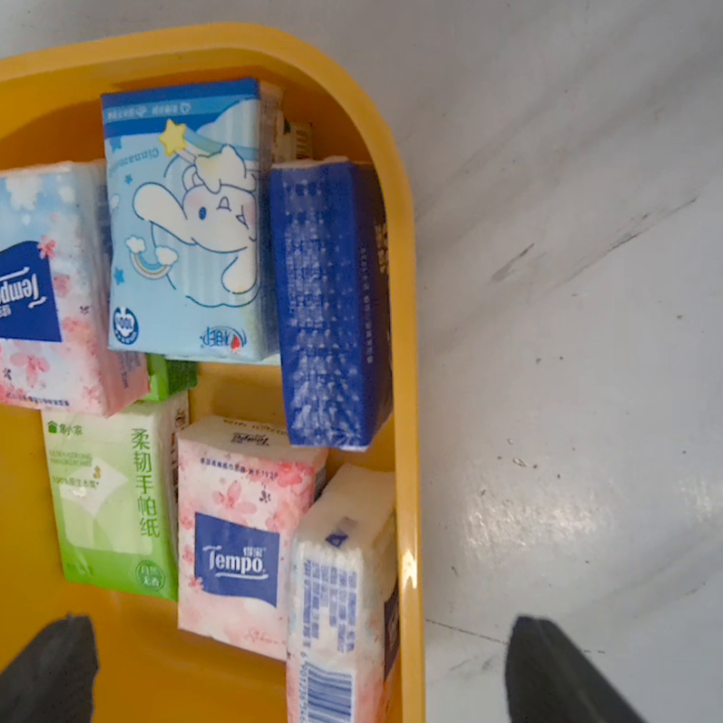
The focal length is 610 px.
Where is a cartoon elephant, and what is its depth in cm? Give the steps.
Pixel: (211, 217)
Edges: (190, 244), (250, 172)
Size in pixels = √((250 − 190)² + (244 − 172)²) = 94 px
Actual size ≈ 2.5 cm
Distance from the camera = focal length × actual size ÷ size in pixels = 610 × 2.5 ÷ 94 = 16.2 cm
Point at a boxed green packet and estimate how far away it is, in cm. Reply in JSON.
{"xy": [109, 454], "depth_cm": 22.8}
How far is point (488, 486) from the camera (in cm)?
21.2
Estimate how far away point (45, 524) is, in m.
0.24
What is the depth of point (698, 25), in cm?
16.8
